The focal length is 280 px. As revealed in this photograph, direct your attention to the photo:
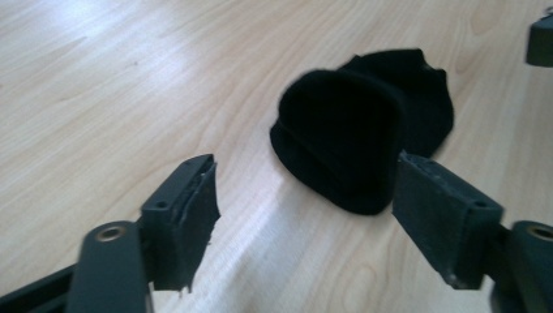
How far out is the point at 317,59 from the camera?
225 mm

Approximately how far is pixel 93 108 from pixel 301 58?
0.517 ft

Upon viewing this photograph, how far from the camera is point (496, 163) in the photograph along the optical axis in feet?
0.565

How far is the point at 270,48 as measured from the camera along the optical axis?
0.761ft

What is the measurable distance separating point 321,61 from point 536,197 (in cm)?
16.2

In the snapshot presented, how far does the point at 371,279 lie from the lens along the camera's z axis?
136 mm

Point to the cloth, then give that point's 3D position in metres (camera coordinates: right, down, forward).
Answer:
(355, 134), at (0.045, -0.012, 0.161)

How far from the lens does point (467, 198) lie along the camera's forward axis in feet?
0.226

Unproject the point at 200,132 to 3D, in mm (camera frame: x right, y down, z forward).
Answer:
(-50, -16, 185)

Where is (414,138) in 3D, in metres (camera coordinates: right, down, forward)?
(0.083, -0.011, 0.171)

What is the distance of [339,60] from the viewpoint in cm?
22.5

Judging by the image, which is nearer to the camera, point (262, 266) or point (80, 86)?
point (262, 266)

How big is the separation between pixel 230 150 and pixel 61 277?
12.2 cm

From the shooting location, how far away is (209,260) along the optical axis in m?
0.141

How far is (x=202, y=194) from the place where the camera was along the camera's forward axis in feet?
0.278

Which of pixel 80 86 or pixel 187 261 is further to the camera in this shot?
pixel 80 86

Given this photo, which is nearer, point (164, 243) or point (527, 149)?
point (164, 243)

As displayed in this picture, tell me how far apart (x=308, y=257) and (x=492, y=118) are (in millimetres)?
161
